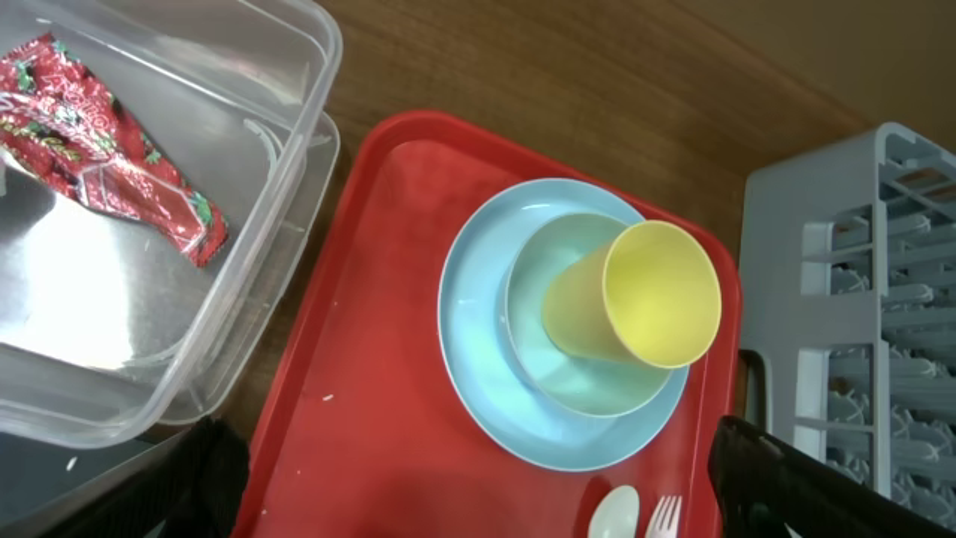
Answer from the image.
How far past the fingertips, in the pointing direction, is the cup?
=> 15.6 centimeters
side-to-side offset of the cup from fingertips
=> right: 8.3 centimeters
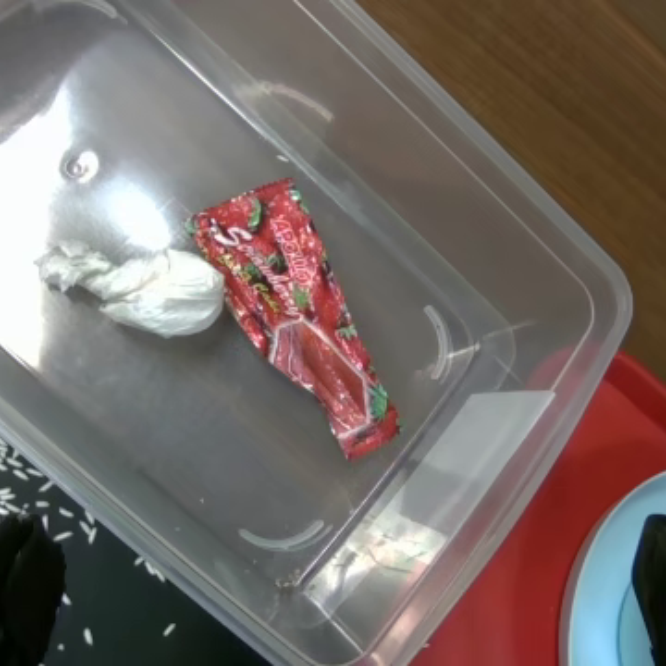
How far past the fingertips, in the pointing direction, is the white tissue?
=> 15.6 centimeters
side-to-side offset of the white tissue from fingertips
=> left: 7.7 centimeters
